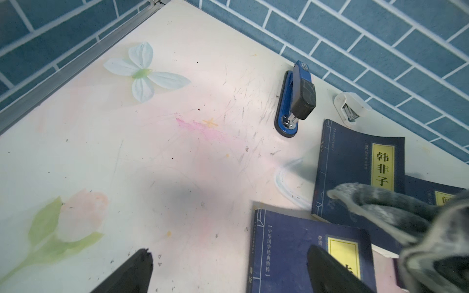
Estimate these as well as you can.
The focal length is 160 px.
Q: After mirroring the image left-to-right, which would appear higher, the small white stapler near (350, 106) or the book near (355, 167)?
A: The small white stapler
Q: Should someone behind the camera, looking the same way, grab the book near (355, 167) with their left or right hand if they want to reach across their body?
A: Left
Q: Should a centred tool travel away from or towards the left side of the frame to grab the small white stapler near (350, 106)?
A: Away from
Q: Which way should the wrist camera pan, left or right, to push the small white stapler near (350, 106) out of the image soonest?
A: Left
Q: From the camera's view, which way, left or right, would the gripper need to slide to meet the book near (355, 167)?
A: Right
